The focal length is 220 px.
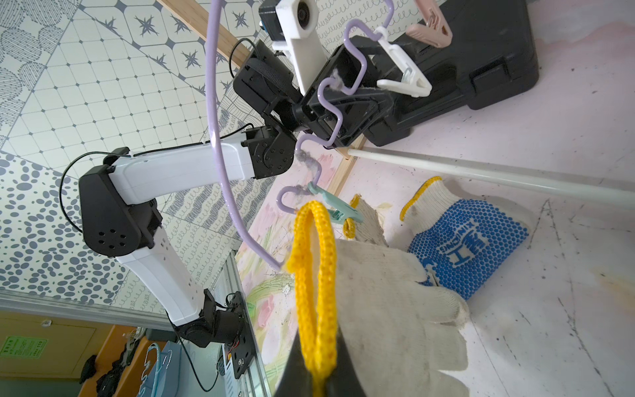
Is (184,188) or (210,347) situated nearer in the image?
(184,188)

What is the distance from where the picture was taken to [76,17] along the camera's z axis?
1.653 ft

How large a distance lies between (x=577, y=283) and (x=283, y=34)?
32.8 centimetres

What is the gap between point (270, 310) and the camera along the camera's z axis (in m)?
0.49

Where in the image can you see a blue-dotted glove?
[384, 291]

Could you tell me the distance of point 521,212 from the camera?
22.9 centimetres

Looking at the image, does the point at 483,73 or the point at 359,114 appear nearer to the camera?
the point at 359,114

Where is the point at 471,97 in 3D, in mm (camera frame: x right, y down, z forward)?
(204, -117, 288)

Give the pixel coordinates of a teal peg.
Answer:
[329,205]

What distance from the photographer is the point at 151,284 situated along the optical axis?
388 mm

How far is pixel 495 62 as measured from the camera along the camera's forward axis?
251 millimetres

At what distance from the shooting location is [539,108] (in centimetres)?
25.4

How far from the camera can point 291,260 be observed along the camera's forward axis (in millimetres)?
78

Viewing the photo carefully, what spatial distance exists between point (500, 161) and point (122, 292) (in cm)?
97.6

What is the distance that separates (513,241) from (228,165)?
34.5cm

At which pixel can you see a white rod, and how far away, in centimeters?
(482, 172), 26.9 centimeters

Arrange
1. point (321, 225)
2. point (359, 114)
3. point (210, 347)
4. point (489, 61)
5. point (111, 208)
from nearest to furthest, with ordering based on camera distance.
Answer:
point (321, 225) → point (359, 114) → point (489, 61) → point (111, 208) → point (210, 347)

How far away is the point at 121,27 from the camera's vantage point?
0.54 metres

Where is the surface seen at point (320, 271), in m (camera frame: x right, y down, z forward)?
(0.002, 0.024, 0.073)

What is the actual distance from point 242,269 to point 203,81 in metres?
0.53
